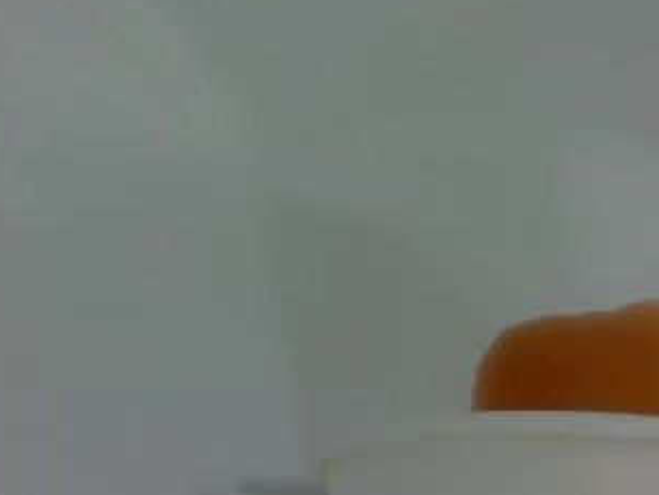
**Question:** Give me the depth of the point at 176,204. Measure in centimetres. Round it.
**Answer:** 27

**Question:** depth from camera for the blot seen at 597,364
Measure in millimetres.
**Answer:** 262

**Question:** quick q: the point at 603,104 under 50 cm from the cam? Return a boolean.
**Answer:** True

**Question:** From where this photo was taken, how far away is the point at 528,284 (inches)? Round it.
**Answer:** 11

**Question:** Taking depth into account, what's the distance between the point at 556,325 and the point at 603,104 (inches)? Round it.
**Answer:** 2

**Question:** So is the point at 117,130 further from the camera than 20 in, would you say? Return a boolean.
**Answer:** False

